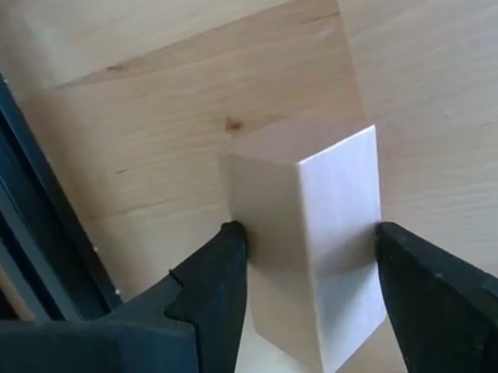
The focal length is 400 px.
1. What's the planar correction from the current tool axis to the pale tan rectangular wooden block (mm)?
left: 4 millimetres / up: 27 millimetres
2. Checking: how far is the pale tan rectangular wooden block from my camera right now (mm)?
85 millimetres
